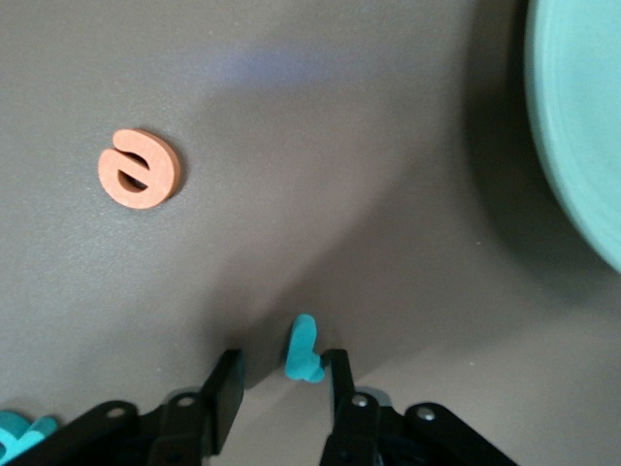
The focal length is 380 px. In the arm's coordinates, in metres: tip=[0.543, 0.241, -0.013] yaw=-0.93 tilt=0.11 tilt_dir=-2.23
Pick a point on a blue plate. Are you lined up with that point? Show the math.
Blue plate: at (572, 34)
Going straight down, the gripper lands at: (288, 371)
Offset right in the picture ~ 0.098 m
Offset up in the picture ~ 0.130 m
Picture right, in the arm's axes = (cos(yaw), sin(yaw)) = (cos(-0.93), sin(-0.93)) = (0.598, -0.802)
Picture up, in the arm's axes = (-sin(yaw), cos(yaw)) = (0.802, 0.598)
Move = offset right * picture right + offset up * picture up = 0.098 * (0.598, -0.802) + 0.130 * (0.802, 0.598) = (0.163, -0.001) m
Goal = tip + move = (0.543, 0.241) + (0.163, -0.001) = (0.706, 0.240) m
Length of the move = sqrt(0.163**2 + (-0.001)**2) = 0.163 m
Lined up (within 0.02 m)? 0.163 >= 0.02, so no
